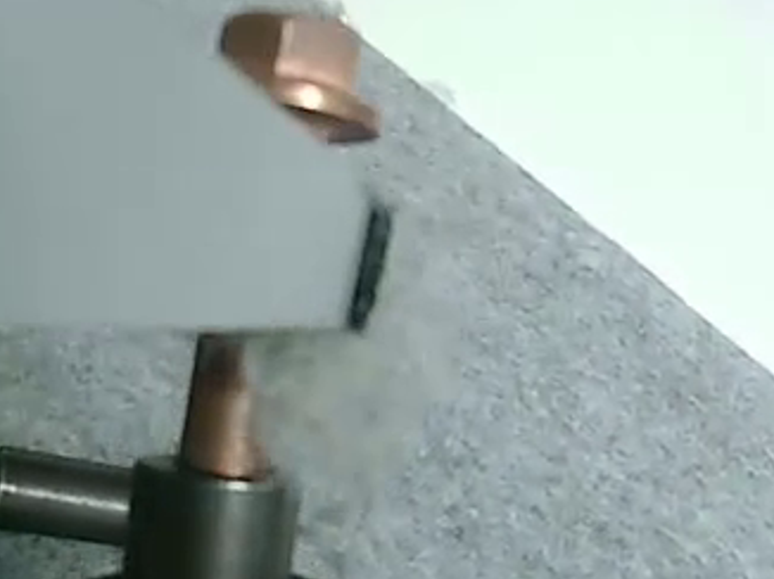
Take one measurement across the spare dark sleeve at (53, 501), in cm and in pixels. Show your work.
True span ≈ 1.6 cm
Edge pixels: (49, 535), (60, 457)
Span in pixels = √((60 - 49)² + (535 - 457)²) = 79 px
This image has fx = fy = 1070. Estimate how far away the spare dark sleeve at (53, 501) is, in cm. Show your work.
Depth = focal length × true span / span in pixels = 1070 × 1.6 / 79 = 21.7 cm
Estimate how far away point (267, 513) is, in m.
0.109
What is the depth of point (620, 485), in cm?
33.1
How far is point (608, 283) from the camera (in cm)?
41.5
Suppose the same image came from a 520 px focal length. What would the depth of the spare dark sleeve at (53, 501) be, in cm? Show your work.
Depth = focal length × true span / span in pixels = 520 × 1.6 / 79 = 10.5 cm
